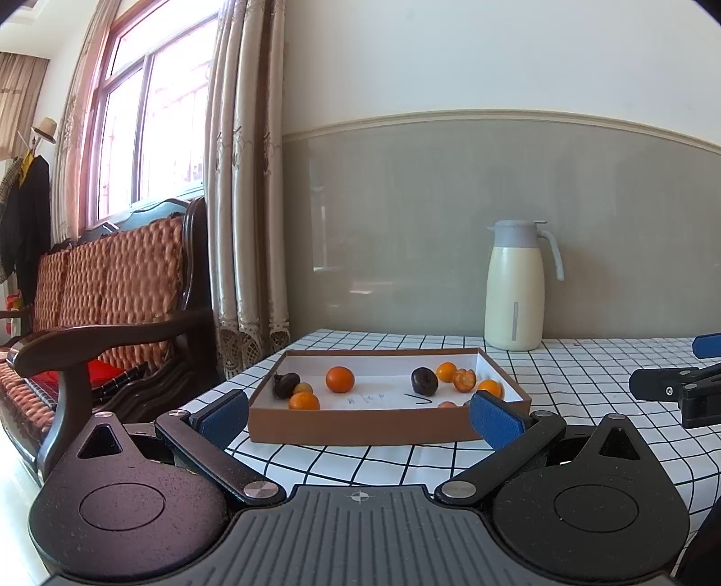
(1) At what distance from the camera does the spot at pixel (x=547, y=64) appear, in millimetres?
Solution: 623 mm, roughly.
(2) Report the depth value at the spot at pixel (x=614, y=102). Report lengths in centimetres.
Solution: Approximately 58.0 cm.
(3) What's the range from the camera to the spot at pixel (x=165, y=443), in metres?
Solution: It's about 0.080 m away.
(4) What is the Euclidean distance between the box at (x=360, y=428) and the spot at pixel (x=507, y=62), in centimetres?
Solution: Approximately 93.9 cm.
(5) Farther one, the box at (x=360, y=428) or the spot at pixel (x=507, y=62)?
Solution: That would be the spot at pixel (x=507, y=62).
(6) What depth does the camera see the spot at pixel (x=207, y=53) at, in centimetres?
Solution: Its depth is about 104.4 cm.
